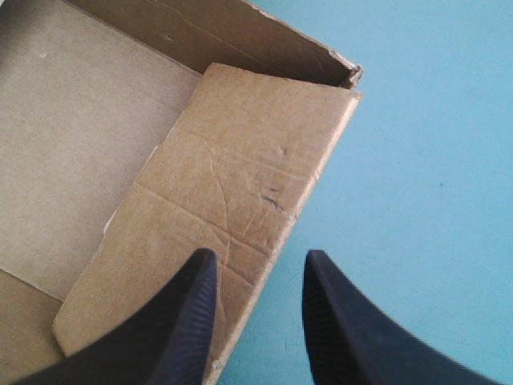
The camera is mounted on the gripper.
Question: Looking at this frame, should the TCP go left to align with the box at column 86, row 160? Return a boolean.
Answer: true

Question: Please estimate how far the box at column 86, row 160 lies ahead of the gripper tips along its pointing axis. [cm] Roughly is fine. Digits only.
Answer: 15

